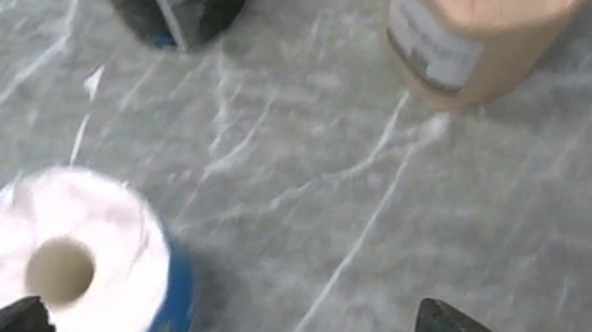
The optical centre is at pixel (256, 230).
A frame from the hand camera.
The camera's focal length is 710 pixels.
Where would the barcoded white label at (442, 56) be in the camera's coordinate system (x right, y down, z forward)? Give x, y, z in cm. [10.5, -9.8, 39.4]
